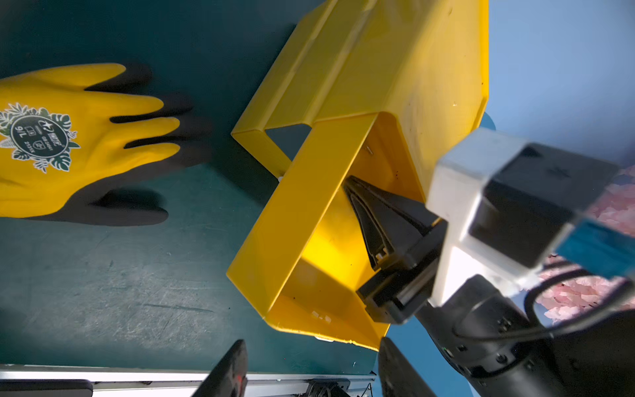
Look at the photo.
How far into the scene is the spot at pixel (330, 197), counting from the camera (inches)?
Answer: It's about 4.8 in away.
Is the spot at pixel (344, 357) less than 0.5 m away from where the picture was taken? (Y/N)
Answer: N.
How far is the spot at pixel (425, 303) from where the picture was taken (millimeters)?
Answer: Close to 144 mm.
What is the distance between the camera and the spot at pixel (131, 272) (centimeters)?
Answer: The depth is 23.7 cm.
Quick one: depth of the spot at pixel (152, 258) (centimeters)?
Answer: About 24.8 cm from the camera.
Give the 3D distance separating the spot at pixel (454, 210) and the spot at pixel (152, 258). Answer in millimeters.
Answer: About 290 mm, straight-line.
